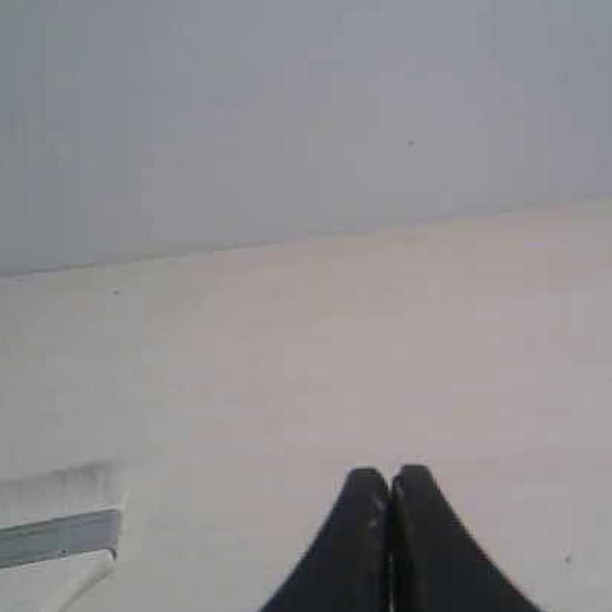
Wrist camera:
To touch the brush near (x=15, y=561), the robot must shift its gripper 0.187 meters to the left, 0.180 meters down and 0.219 meters forward.
